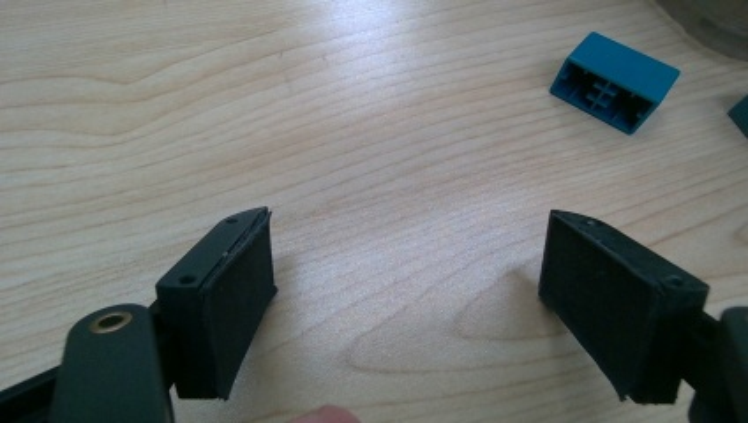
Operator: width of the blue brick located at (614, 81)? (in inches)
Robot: 1.2 inches
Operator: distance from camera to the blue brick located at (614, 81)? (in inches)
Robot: 4.8 inches
